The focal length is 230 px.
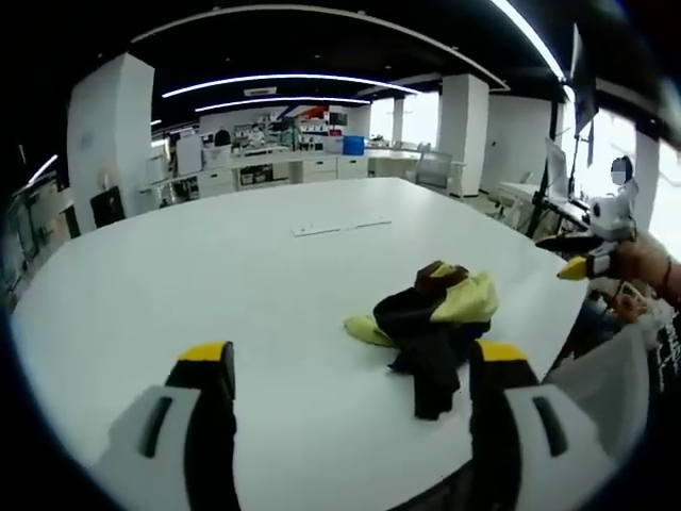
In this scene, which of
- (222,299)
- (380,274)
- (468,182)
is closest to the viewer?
(222,299)

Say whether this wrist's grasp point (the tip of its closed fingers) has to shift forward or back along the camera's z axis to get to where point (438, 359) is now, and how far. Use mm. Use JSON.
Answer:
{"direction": "forward", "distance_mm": 89}

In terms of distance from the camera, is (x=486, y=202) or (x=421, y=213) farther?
(x=486, y=202)

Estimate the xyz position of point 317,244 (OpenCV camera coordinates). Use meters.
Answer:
(-0.076, -0.018, 0.537)

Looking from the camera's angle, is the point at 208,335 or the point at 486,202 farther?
the point at 486,202

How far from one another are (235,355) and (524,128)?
5110mm

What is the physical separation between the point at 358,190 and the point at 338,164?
1.595 metres

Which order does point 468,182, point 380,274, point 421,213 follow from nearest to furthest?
point 380,274 < point 421,213 < point 468,182

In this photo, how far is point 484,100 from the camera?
3.079 meters

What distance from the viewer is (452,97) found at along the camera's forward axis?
129.10 inches

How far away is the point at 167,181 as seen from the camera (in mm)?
1739

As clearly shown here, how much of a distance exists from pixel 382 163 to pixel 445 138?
208.7 cm

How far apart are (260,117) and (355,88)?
2.805 meters

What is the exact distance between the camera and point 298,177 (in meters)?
2.454

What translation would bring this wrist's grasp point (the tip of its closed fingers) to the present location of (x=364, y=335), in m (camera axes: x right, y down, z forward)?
(0.023, 0.066, 0.171)

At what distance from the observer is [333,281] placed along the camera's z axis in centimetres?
41.2

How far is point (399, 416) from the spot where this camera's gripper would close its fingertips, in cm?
16.0

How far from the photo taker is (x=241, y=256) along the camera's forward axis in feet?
1.578

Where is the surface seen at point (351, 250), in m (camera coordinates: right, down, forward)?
(0.005, -0.002, 0.512)

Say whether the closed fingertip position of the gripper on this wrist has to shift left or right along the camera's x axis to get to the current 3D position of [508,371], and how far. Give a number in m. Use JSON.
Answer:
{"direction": "right", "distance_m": 0.070}

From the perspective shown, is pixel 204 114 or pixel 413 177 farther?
pixel 204 114

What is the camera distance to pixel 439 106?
3.913 meters

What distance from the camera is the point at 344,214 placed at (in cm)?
71.9

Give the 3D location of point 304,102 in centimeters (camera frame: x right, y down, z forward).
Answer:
(-125.7, -420.6, 526.1)

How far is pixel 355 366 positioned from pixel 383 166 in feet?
9.755

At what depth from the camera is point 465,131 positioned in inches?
130.40

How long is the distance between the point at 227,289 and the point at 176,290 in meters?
0.128
